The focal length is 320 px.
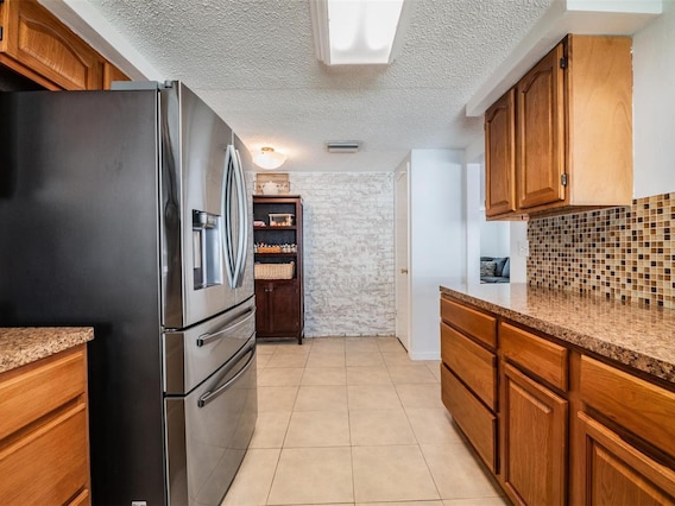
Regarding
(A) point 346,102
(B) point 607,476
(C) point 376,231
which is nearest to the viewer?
(B) point 607,476

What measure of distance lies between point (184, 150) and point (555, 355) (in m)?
1.54

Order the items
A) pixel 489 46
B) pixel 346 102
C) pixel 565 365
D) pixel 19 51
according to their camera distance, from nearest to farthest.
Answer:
pixel 565 365 → pixel 19 51 → pixel 489 46 → pixel 346 102

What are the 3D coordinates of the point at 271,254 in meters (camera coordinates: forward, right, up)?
(4.30, -0.86, -0.02)

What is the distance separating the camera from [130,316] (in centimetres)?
126

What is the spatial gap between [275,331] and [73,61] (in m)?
3.23

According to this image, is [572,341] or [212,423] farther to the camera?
[212,423]

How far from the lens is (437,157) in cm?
349

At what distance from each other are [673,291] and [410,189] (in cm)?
247

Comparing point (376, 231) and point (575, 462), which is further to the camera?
point (376, 231)

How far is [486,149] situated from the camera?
2.26 m

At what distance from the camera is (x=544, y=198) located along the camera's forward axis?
1.63 m

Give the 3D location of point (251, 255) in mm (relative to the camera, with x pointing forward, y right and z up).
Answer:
(2044, -533, -18)

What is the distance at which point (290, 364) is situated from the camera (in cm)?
343

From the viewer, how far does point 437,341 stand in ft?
11.4

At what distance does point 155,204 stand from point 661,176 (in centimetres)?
209

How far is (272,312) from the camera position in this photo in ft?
13.5

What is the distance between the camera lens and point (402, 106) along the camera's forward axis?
240 centimetres

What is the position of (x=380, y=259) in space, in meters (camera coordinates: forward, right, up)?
(4.46, 0.61, -0.09)

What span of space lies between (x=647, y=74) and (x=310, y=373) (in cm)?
311

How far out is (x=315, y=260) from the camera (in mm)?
4491

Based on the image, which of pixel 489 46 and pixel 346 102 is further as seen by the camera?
pixel 346 102

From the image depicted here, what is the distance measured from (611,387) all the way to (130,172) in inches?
67.3
